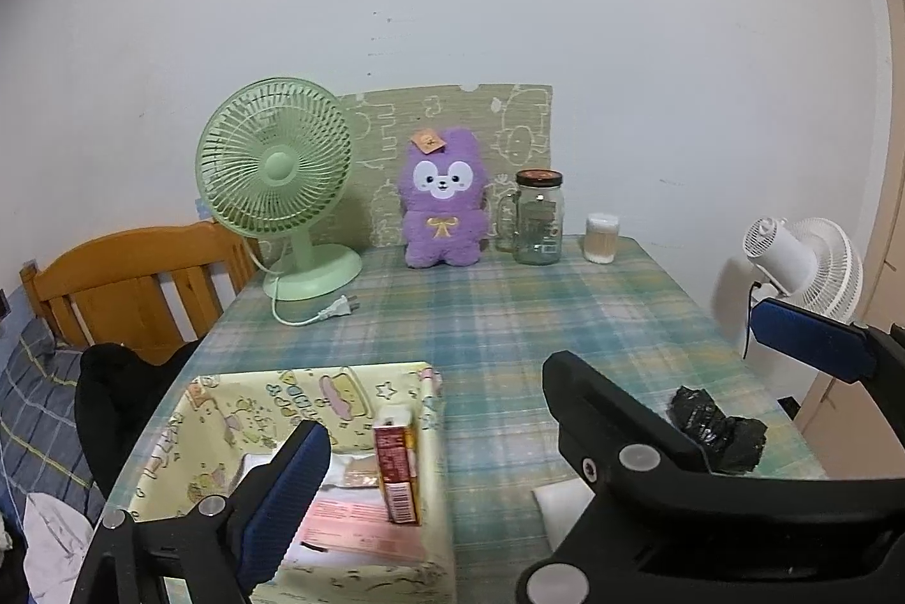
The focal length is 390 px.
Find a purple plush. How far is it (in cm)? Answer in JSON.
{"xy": [440, 185], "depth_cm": 57.6}
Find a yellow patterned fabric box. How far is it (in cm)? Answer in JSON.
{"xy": [224, 418], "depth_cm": 27.2}
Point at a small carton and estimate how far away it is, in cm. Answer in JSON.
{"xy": [394, 424], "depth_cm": 23.1}
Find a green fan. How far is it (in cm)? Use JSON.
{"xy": [273, 151], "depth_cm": 40.6}
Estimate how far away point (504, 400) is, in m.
0.374
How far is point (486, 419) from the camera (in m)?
0.354
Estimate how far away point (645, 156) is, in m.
0.648
